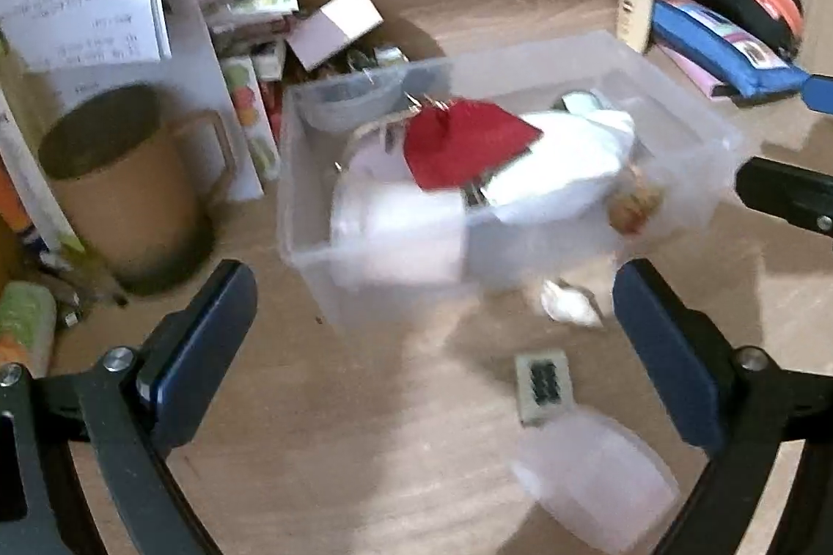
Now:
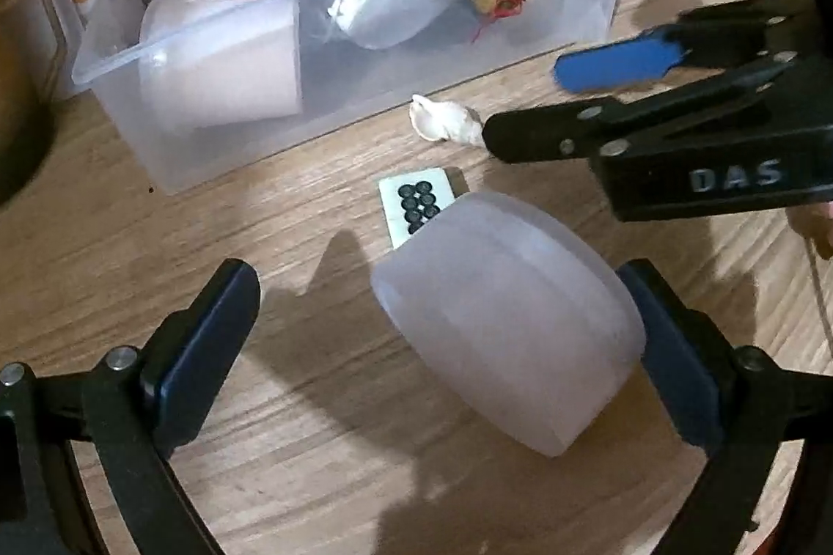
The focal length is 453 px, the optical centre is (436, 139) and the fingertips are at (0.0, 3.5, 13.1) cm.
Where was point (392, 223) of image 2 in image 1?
[524, 393]
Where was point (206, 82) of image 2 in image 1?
[386, 262]
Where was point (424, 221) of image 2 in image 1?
[547, 394]
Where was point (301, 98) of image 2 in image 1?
[459, 277]
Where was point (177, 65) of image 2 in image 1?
[370, 255]
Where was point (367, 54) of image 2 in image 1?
[511, 231]
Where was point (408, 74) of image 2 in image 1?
[542, 251]
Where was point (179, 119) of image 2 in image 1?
[357, 282]
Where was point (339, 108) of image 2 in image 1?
[483, 277]
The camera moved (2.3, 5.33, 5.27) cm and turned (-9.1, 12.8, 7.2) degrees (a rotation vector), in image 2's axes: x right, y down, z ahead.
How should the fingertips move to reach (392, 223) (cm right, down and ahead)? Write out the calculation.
In image 1: (524, 393)
Lens distortion: too large to triangulate
Depth ≈ 14.8 cm
Right of the camera = (x − centre x) × depth / focal length = (392 − 436) × 14.8 / 453 = -1.4 cm
Down from the camera = (y − centre y) × depth / focal length = (223 − 139) × 14.8 / 453 = 2.7 cm
Offset = (right, down, depth) − fingertips = (-1.4, 2.7, 14.8) − (0.0, 3.5, 13.1) = (-1.4, -0.8, 1.7) cm
Is that point where the fingertips would close? no
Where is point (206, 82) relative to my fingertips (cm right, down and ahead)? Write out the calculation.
In image 1: (386, 262)
Lens distortion: too large to triangulate
Depth ≈ 15.2 cm
Right of the camera ≈ -8.6 cm
Down from the camera ≈ -2.1 cm
Offset = (right, down, depth) − fingertips = (-8.6, -2.1, 15.2) − (0.0, 3.5, 13.1) = (-8.6, -5.6, 2.1) cm
Is that point where the fingertips would close? no
